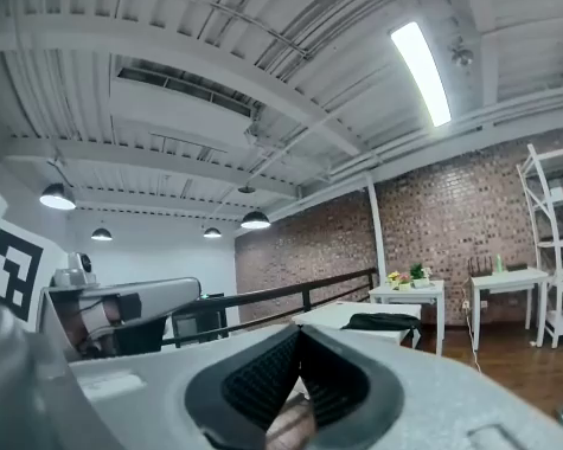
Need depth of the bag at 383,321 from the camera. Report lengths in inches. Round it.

The distance from the camera to the bag at 383,321 is 32 inches.

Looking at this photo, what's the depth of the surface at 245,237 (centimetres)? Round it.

The surface at 245,237 is at a depth of 632 centimetres.

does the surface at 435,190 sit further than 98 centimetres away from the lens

Yep

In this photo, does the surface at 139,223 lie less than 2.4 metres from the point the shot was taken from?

Nope

